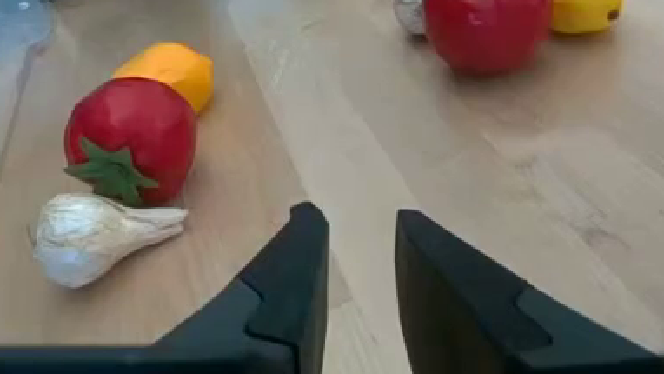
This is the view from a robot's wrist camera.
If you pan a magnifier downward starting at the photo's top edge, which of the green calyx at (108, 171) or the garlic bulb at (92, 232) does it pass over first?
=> The green calyx.
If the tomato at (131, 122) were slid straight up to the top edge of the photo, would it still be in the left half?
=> Yes.
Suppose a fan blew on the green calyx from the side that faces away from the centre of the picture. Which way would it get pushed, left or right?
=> Right.
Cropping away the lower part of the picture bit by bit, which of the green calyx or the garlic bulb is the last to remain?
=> The green calyx.
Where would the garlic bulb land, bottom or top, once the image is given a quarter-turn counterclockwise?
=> Bottom.
